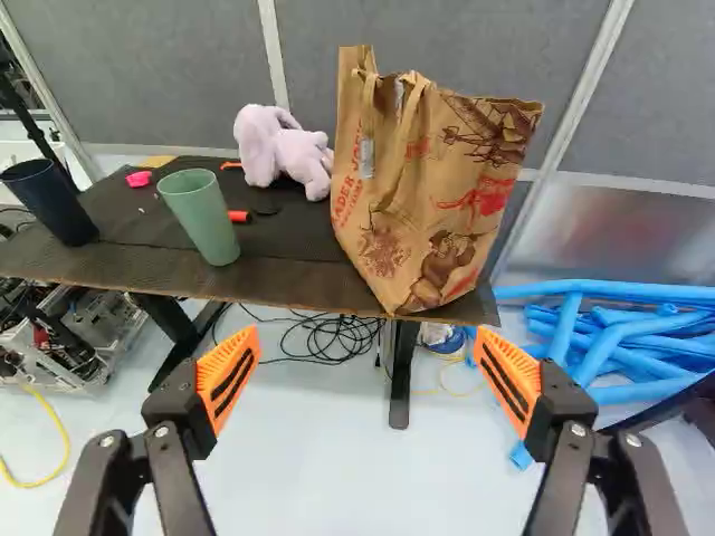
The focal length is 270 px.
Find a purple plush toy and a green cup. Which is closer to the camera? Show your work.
Purple plush toy: pixel (283, 152), depth ≈ 68.3 cm
Green cup: pixel (201, 218), depth ≈ 45.6 cm
Compare the depths: 45.6 < 68.3
Closer to the camera: green cup
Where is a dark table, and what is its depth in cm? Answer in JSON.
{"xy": [280, 273], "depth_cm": 53.0}
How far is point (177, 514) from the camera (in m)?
0.079
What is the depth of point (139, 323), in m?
1.113
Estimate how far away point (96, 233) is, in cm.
59.2
